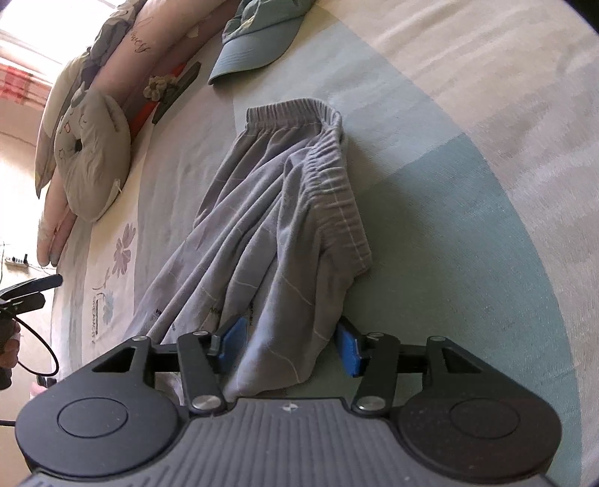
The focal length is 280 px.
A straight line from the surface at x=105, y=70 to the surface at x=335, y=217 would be 758 millimeters long.
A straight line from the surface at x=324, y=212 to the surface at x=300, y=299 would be 45 millimeters long.
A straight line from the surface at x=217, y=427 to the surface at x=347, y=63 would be 299 millimeters long.
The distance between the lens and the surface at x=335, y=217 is 133 millimeters.
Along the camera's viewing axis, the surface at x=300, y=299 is 142 millimeters out.
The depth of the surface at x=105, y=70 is 466 millimeters.
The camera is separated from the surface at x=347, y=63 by 230 millimeters.
